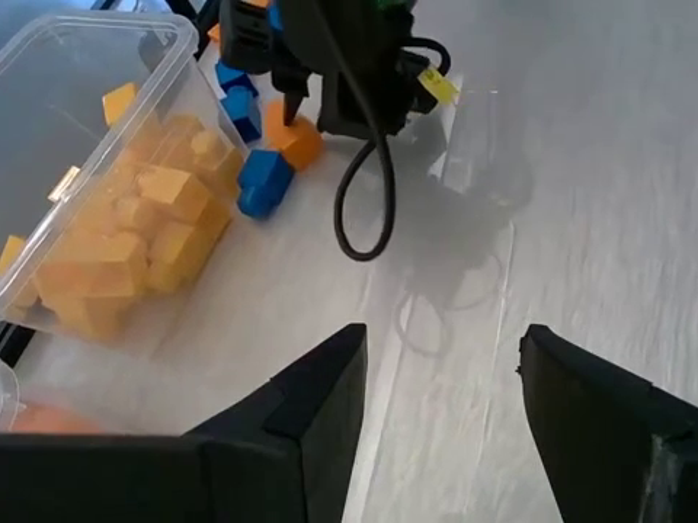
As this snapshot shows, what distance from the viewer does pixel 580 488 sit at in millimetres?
72

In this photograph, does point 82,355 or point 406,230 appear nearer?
point 406,230

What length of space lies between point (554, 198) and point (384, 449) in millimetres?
231

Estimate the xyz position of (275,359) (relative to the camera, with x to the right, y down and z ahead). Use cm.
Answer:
(-5.6, 7.7, 37.2)

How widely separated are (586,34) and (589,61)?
0.037 meters

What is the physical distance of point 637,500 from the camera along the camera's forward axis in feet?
0.188

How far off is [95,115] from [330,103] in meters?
0.271

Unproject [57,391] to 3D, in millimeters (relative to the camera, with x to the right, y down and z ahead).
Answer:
(-250, 112, 421)

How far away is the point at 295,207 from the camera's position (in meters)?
0.437

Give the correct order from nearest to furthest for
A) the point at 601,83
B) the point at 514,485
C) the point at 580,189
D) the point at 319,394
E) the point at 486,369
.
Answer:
the point at 319,394, the point at 514,485, the point at 486,369, the point at 580,189, the point at 601,83

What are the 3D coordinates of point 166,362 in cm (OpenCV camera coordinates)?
(-15.0, 8.4, 40.1)

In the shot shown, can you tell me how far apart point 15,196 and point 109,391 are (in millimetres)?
189

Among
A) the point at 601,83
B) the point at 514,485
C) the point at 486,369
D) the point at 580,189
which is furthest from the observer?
the point at 601,83

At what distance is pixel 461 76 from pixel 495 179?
0.425ft

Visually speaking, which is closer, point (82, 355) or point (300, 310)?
point (300, 310)

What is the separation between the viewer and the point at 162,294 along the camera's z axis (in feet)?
1.362

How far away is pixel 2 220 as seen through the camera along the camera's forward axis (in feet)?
1.385

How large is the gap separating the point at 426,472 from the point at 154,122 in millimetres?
324

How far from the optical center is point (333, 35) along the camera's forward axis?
259 mm

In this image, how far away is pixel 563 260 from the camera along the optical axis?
0.337 meters

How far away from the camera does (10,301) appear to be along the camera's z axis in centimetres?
27.9

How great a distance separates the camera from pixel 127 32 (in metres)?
0.385

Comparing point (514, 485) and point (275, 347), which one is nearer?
point (514, 485)
